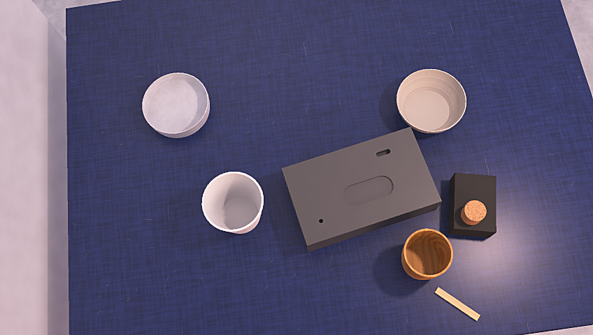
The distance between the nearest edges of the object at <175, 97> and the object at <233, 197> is 4.7 inches.
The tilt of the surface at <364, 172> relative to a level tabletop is 0 degrees.
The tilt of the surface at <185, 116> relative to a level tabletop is 0 degrees.
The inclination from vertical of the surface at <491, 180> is 89 degrees.
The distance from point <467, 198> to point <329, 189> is 8.0 inches.
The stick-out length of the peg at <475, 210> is 1.0 inches.
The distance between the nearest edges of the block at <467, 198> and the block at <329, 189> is 0.8 inches.
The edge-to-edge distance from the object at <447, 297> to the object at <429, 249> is 0.6 inches.
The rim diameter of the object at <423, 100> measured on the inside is 4.1 inches.
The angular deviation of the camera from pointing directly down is 19 degrees.
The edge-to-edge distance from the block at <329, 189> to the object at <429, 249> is 1.3 inches.
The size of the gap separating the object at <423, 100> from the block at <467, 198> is 2.6 inches.
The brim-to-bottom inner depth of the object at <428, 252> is 2.7 inches.
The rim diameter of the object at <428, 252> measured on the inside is 2.4 inches.
